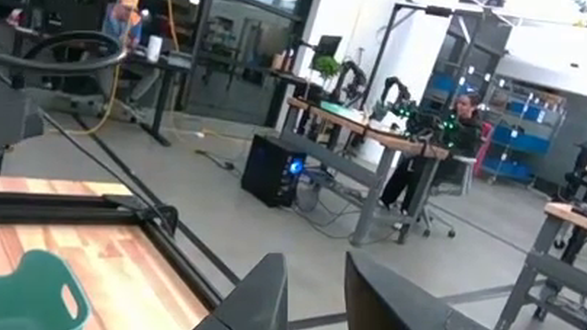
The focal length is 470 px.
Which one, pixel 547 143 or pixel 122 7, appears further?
pixel 547 143

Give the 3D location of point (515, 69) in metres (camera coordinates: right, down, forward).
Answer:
(2.400, -1.032, 5.259)

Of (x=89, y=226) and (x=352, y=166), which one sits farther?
(x=352, y=166)

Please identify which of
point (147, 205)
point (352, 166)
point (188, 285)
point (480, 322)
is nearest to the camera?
point (188, 285)

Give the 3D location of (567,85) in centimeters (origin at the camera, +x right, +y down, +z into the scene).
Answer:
(282.3, -81.7, 499.7)

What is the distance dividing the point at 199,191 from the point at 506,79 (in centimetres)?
373.6

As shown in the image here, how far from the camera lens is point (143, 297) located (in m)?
0.56

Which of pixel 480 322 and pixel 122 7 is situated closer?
pixel 480 322

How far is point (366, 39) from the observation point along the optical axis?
524.9cm

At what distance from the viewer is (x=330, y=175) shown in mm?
3922

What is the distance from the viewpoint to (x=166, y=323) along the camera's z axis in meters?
0.52

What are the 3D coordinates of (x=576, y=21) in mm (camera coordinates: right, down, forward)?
(2832, -1435, 4893)

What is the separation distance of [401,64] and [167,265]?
4.44m

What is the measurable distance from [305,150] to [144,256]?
9.694 feet

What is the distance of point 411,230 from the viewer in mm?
3881

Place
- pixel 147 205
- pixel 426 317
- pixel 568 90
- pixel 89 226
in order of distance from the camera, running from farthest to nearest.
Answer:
pixel 568 90 → pixel 147 205 → pixel 89 226 → pixel 426 317

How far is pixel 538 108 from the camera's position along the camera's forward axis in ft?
16.88

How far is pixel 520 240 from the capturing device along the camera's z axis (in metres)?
4.40

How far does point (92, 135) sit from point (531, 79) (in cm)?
446.0

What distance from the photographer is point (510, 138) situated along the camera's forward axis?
5253 millimetres

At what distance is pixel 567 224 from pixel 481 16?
302.3 centimetres

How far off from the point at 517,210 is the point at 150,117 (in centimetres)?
397.4

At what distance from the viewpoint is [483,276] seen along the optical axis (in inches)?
133.40
